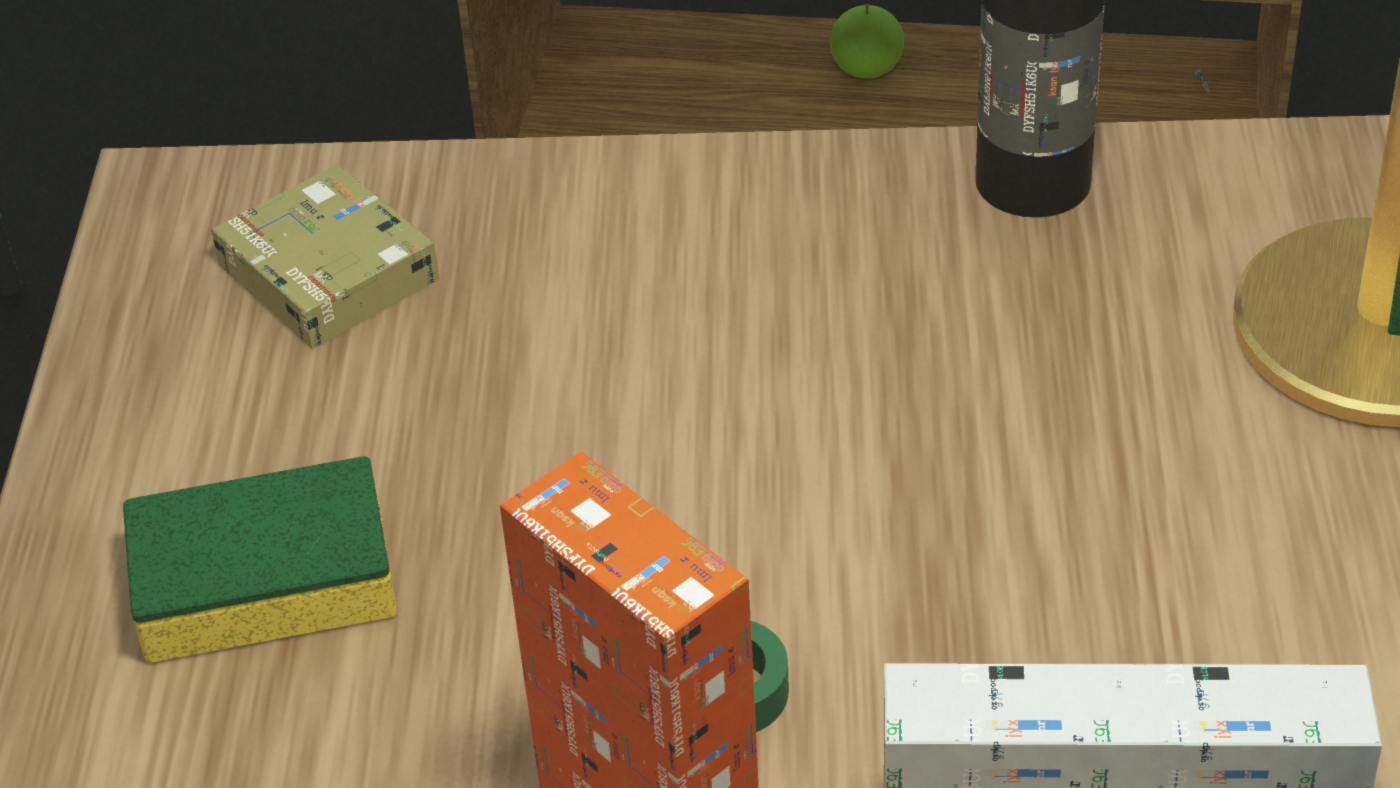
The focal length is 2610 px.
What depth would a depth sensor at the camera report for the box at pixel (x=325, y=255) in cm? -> 130 centimetres
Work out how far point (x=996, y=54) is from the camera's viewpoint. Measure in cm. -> 128 centimetres
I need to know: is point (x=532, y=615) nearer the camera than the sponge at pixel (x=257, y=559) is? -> Yes
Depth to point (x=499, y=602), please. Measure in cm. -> 116 centimetres
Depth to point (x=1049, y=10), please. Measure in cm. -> 125 centimetres
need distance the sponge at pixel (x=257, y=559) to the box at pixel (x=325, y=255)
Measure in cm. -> 21 centimetres
